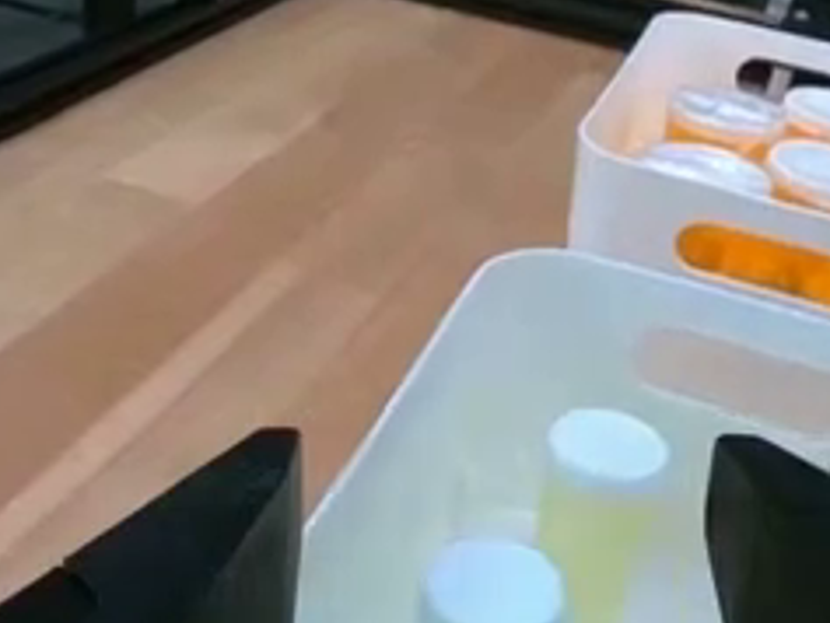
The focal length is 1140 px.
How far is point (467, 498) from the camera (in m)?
0.315
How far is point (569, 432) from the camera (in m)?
0.259
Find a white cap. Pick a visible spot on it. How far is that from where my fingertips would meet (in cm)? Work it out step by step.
Where the fingertips would meet: pixel (514, 491), depth ≈ 11.0 cm
White cap: pixel (604, 446), depth ≈ 25.4 cm
Forward = object depth − fingertip depth = 25.4 − 11.0 = 14.4 cm
Right of the fingertips ≈ 3.3 cm
Down from the fingertips ≈ 1.5 cm
Distance = √(forward² + right² + down²) = √(14.4² + 3.3² + 1.5²) = 14.8 cm
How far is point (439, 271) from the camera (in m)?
0.450
